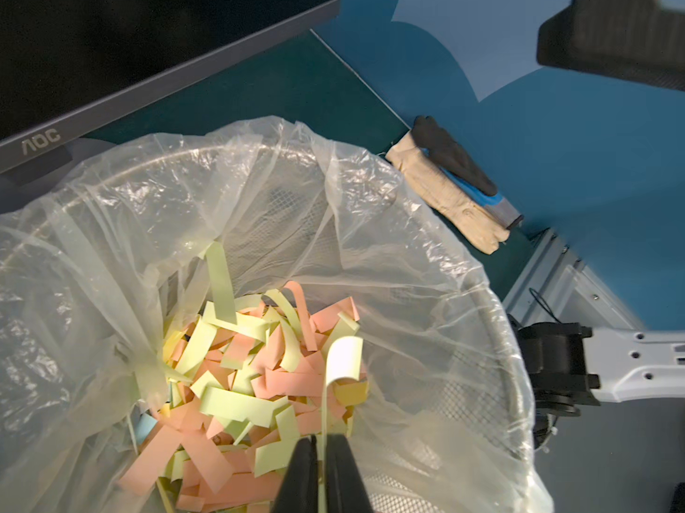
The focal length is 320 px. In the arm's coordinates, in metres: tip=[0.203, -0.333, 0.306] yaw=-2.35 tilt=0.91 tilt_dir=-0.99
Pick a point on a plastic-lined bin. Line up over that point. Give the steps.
Plastic-lined bin: pixel (25, 322)
Spot straight below the gripper: (265, 423)
Offset right in the picture ≈ -0.100 m
Offset up in the picture ≈ 0.035 m
Picture right, in the arm's axes = (cos(yaw), sin(yaw)) = (cos(-2.35), sin(-2.35)) = (-0.703, -0.711)
Picture up, in the arm's axes = (-sin(yaw), cos(yaw)) = (0.711, -0.703)
Move = offset right × picture right + offset up × picture up = -0.100 × (-0.703, -0.711) + 0.035 × (0.711, -0.703) = (0.095, 0.046) m
Target = tip + move = (0.203, -0.333) + (0.095, 0.046) = (0.298, -0.287) m
Distance to move = √(0.095² + 0.046²) = 0.106 m
Lined up before the move (within 0.02 m)? 0.106 ≥ 0.02, so no
